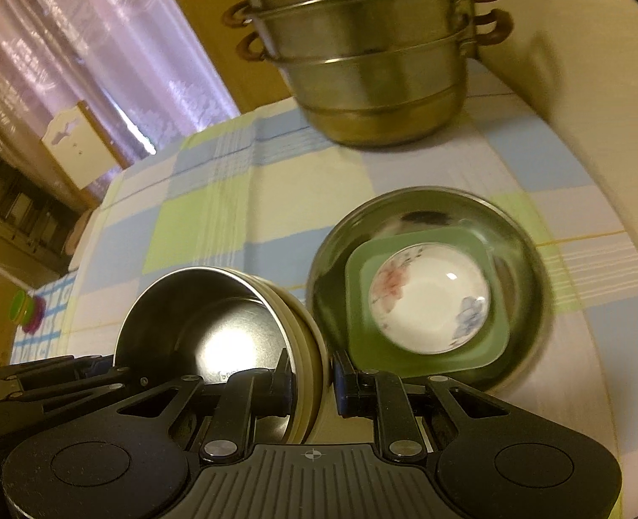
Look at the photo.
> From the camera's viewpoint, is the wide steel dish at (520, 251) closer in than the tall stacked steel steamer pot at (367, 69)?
yep
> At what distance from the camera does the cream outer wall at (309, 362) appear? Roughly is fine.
0.12 m
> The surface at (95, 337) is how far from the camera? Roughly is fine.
0.39 m
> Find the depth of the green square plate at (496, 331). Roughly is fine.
0.23 m
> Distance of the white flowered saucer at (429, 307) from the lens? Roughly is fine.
0.27 m
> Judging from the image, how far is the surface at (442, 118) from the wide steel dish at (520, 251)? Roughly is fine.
0.21 m
